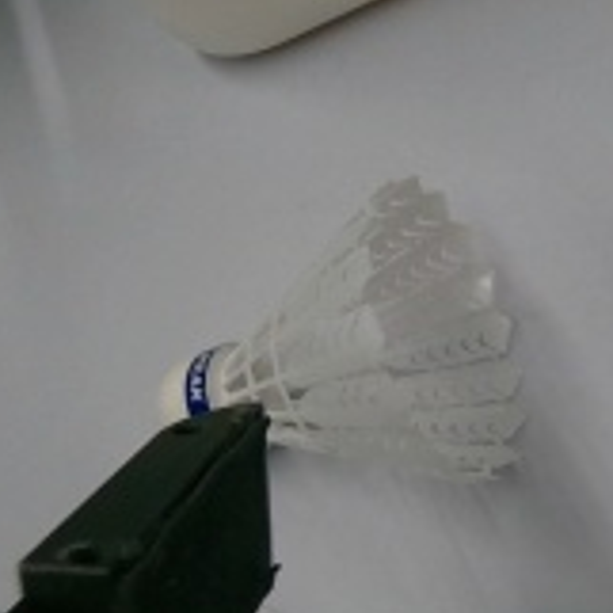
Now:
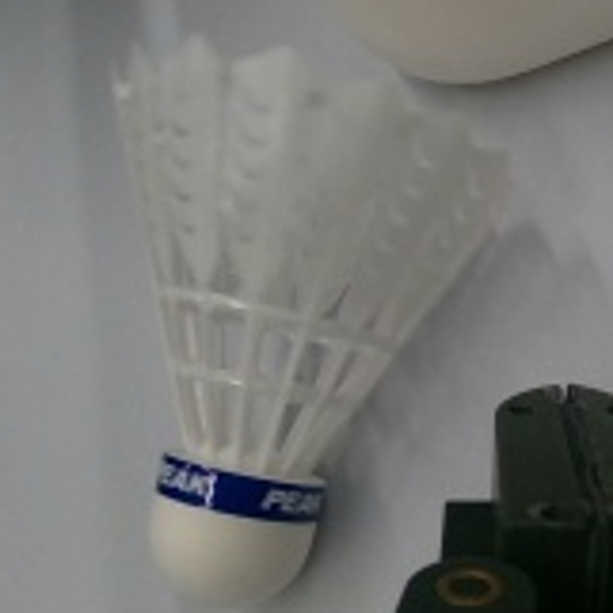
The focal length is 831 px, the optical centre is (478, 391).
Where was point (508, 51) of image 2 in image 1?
[259, 25]
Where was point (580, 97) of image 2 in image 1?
[311, 55]
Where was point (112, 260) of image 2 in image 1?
[15, 188]
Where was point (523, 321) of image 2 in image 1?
[281, 169]
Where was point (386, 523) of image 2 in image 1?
[205, 281]
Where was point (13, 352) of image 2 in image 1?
out of view
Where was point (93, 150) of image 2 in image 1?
out of view
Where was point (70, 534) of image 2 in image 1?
out of view
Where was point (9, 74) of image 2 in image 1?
out of view
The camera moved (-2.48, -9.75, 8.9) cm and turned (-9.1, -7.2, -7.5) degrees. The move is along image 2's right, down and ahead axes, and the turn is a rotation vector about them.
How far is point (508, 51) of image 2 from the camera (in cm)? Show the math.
Same point in image 1: (259, 25)
Lens distortion: small
Corrected for the turn = (259, 25) rotated by (9.1, 7.2, 7.5) degrees = (414, -156)
Shift in y = -156 − 51 = -207 px
Pixels from centre = -156 − 391 = -547 px
Depth = (focal length × move down − pixels from centre × move ahead) / shift = (831 × (-9.75) − (-547) × 8.9) / (-207) = (-8102.25 − (-4868.3)) / (-207) = -3233.95 / (-207) = 15.6 cm
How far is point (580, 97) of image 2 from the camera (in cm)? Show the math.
Same point in image 1: (311, 55)
Lens distortion: small
Corrected for the turn = (311, 55) rotated by (9.1, 7.2, 7.5) degrees = (465, -118)
Shift in y = -118 − 97 = -215 px
Pixels from centre = -118 − 391 = -509 px
Depth = (focal length × move down − pixels from centre × move ahead) / shift = (831 × (-9.75) − (-509) × 8.9) / (-215) = (-8102.25 − (-4530.1)) / (-215) = -3572.15 / (-215) = 16.6 cm
